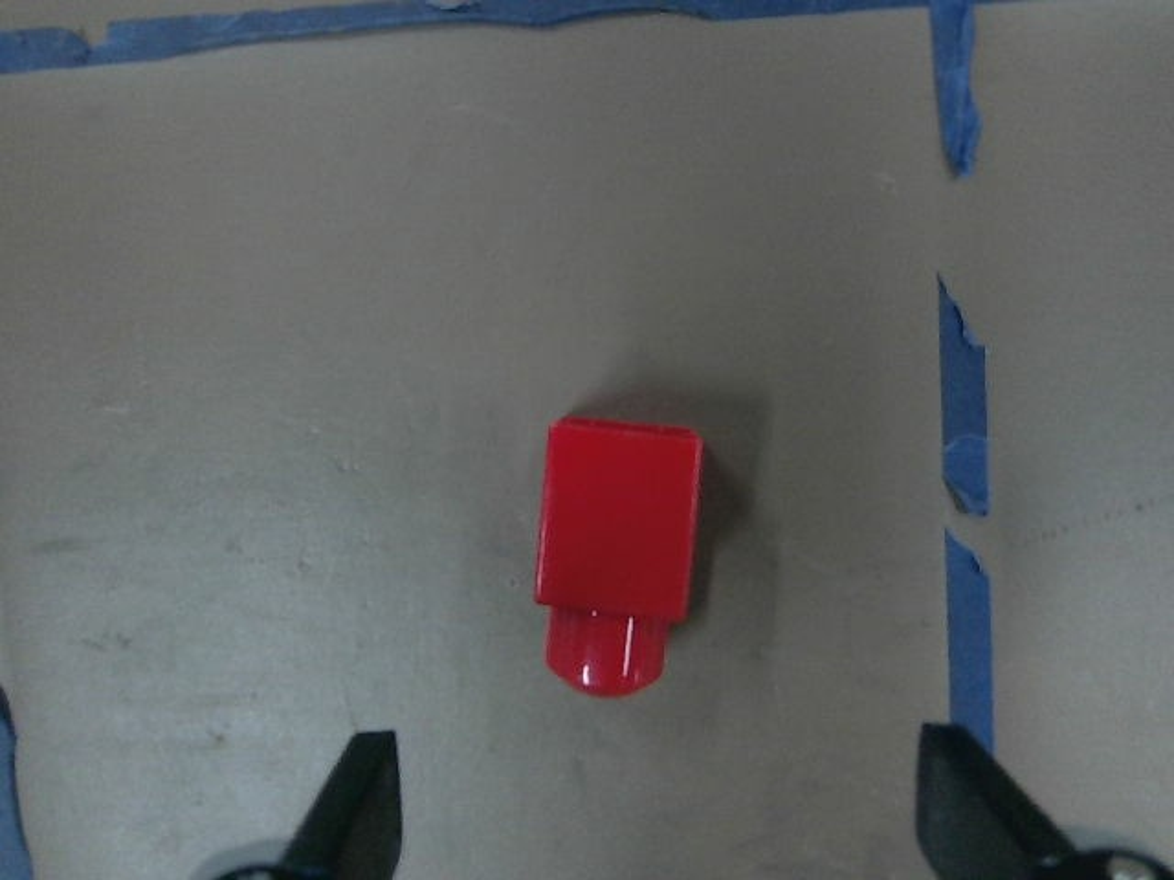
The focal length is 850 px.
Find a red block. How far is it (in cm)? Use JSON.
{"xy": [620, 490], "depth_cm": 17.0}
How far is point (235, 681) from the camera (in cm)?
21.0
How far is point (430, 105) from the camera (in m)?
0.198
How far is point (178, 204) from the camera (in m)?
0.203
